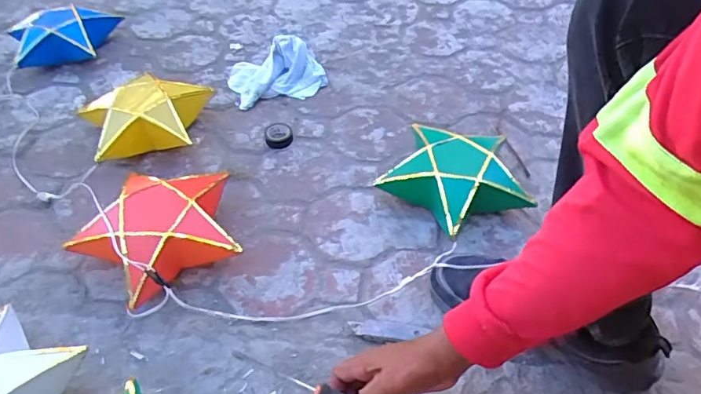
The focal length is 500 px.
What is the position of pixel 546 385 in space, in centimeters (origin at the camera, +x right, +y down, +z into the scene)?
(25.6, 24.6, 64.6)

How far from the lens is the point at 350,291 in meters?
0.745

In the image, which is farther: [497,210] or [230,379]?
[497,210]

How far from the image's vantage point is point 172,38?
3.912ft

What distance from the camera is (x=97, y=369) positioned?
670 millimetres

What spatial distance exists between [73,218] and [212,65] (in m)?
0.471

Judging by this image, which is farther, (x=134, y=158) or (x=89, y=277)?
(x=134, y=158)

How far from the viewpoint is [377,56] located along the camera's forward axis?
1.163 meters

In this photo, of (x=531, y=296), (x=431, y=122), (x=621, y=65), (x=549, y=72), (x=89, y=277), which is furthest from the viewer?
(x=549, y=72)

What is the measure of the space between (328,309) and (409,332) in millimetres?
122

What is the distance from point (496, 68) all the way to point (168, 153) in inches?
28.46

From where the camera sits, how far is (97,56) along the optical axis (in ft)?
3.608

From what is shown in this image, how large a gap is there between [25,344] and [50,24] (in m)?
0.713

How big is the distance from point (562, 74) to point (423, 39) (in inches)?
12.72

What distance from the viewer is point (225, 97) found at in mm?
1048

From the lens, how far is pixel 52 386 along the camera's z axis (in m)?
0.586

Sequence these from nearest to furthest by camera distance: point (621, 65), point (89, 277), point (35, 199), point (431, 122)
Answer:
1. point (621, 65)
2. point (89, 277)
3. point (35, 199)
4. point (431, 122)

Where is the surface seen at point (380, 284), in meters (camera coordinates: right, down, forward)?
(0.045, 0.133, 0.753)

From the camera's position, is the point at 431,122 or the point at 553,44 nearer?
the point at 431,122

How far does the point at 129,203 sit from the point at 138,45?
0.576 meters

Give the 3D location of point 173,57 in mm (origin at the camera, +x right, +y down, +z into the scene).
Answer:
(-411, -323, 1157)

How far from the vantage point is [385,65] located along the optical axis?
1136mm

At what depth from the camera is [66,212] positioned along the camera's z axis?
0.846 metres
